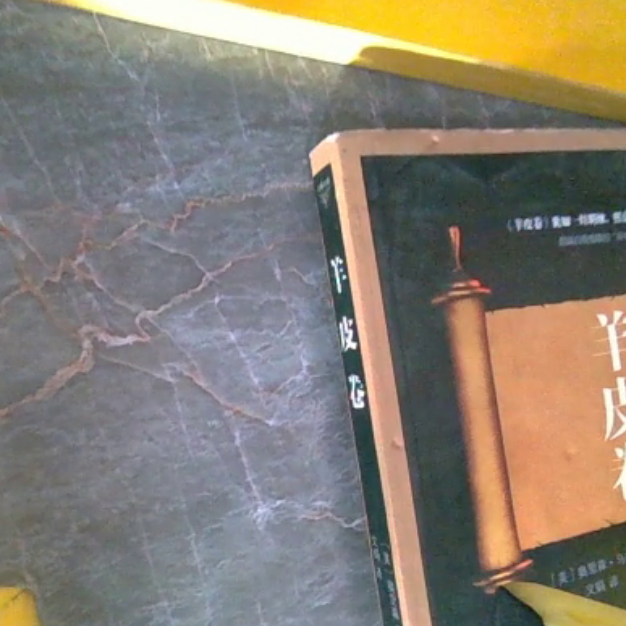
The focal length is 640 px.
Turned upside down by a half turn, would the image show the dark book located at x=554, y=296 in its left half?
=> Yes
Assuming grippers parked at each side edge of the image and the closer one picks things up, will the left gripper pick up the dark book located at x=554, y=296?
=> No
